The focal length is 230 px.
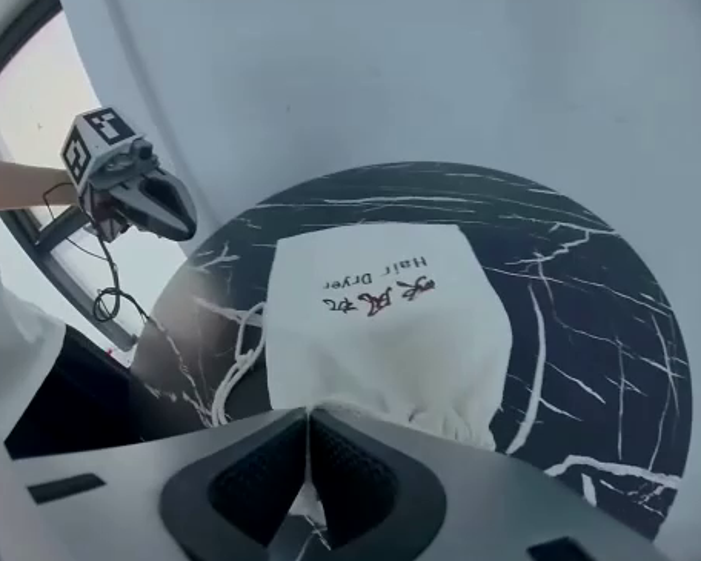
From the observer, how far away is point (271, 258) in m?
0.340

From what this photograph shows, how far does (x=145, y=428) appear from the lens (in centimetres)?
15.0

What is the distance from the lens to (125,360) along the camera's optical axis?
36.33 inches

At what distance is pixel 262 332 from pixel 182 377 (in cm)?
10.5

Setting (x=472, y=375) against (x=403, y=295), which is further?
(x=403, y=295)

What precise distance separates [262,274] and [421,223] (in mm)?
251

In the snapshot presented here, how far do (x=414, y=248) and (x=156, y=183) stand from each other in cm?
33.3

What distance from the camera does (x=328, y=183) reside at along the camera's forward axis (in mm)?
561

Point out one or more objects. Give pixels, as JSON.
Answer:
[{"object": "bag", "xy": [380, 318]}]

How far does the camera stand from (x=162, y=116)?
0.376m

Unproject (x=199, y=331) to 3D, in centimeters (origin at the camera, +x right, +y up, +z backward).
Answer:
(-18.8, -6.3, -24.5)

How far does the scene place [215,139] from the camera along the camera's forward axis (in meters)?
0.468

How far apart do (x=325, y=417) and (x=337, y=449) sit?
1.6cm

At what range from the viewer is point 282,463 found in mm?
73

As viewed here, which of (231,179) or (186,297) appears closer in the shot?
(186,297)

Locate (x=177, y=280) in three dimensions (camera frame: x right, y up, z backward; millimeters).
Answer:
(-307, 4, -343)

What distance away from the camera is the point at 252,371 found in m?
0.198

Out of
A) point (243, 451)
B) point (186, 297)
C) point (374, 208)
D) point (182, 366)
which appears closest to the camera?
point (243, 451)
